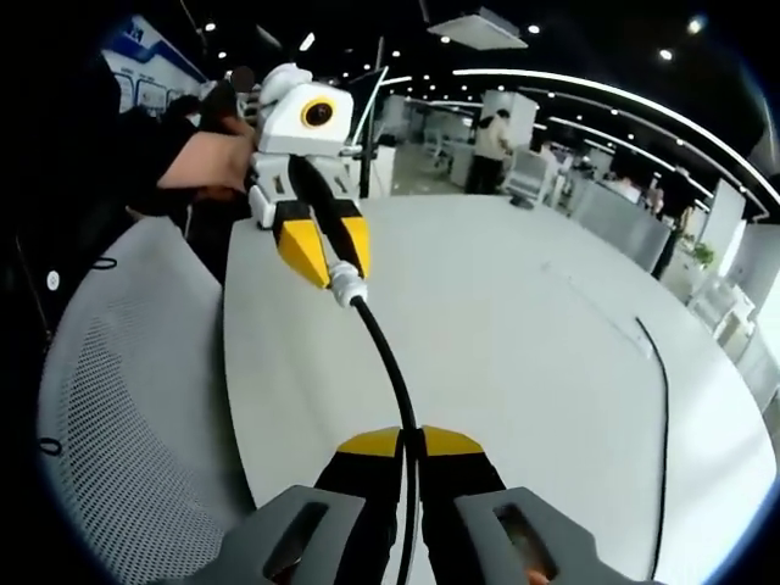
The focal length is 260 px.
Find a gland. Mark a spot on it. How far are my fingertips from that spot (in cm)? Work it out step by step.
Where the fingertips would meet: pixel (408, 421), depth ≈ 12.5 cm
Gland: pixel (350, 290), depth ≈ 14.9 cm
Ahead = object depth - fingertip depth = 14.9 - 12.5 = 2.4 cm
Right of the fingertips ≈ -3.3 cm
Down from the fingertips ≈ -6.9 cm
Distance = √(ahead² + right² + down²) = √(2.4² + (-3.3)² + (-6.9)²) = 8.0 cm
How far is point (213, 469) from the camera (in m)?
0.145
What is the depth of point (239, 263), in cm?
38.5
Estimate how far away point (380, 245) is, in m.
0.471
